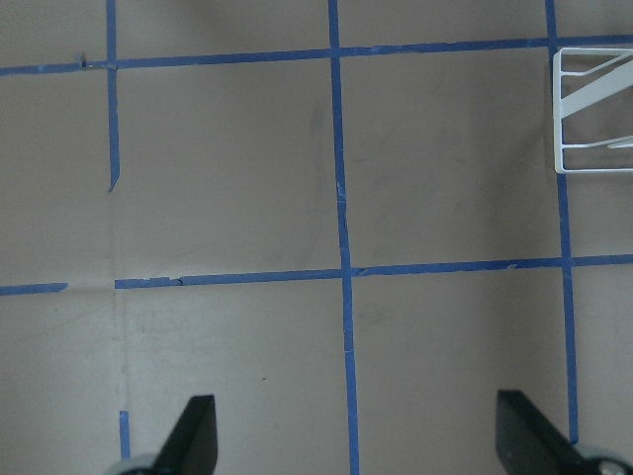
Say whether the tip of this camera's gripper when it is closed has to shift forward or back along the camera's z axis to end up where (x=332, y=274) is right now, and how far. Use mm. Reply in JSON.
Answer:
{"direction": "forward", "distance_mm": 335}

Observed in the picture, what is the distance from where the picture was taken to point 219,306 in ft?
1.627

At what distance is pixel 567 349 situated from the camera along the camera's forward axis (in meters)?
0.493

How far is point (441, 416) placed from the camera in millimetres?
494

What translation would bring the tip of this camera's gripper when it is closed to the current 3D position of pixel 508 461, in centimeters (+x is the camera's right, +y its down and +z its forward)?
(4.4, 0.9, -2.5)

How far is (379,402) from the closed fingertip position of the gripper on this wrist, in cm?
35.9

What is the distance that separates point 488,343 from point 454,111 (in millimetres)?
253

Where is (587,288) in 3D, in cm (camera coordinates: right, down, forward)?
(28.9, 5.5, 49.4)

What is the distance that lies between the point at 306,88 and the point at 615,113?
335mm

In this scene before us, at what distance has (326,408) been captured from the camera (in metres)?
0.494

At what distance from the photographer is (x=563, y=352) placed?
1.619 ft

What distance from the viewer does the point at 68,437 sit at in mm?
495

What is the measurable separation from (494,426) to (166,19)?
1.850 feet

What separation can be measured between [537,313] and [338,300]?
21.4 centimetres

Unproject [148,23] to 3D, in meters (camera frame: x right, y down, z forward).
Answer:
(-0.184, -0.233, 0.499)

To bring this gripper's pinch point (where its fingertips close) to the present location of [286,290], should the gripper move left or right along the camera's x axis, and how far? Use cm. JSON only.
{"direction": "left", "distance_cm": 4.6}

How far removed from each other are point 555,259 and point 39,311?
56.0 cm

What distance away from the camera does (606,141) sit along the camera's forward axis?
49.3cm

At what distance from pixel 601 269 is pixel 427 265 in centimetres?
18.8

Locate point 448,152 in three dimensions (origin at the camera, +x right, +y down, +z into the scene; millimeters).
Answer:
(140, -91, 496)

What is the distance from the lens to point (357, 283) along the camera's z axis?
0.495m

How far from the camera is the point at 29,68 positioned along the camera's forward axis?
19.64 inches
